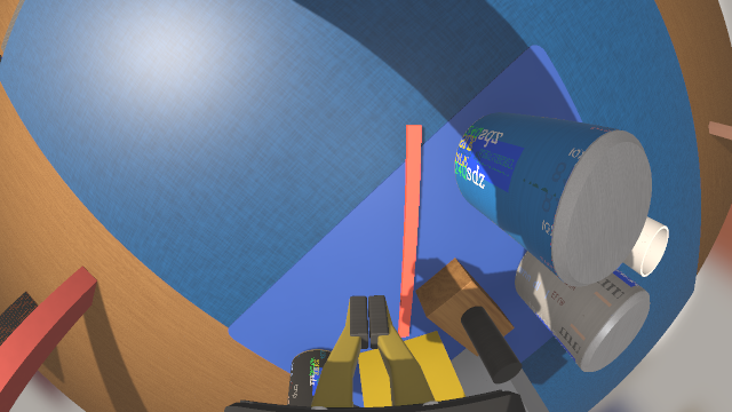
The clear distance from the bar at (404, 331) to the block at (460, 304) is 0.3 centimetres.
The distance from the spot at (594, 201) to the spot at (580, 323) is 11.3 centimetres.
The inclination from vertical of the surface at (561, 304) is 0 deg.
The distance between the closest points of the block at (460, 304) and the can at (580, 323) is 2.2 centimetres.
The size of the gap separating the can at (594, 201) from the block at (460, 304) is 4.3 centimetres.
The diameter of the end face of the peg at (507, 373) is 2.1 centimetres.
